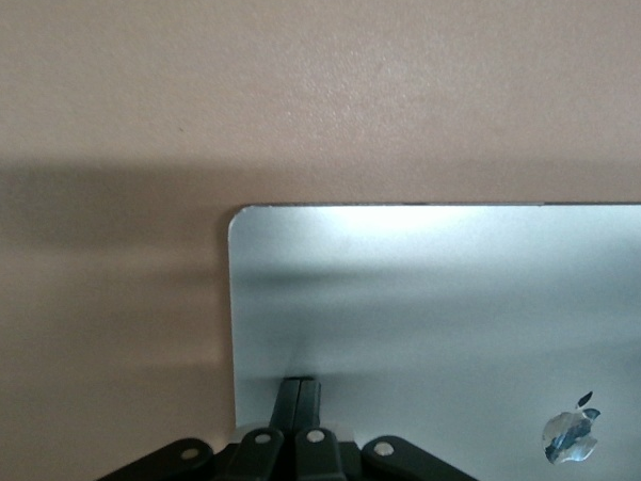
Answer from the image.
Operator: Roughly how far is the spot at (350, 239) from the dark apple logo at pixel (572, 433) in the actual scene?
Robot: approximately 0.151 m
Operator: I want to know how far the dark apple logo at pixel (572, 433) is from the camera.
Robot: approximately 0.195 m
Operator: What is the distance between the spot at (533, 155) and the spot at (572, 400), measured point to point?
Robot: approximately 0.117 m
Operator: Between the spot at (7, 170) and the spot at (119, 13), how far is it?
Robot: approximately 0.061 m
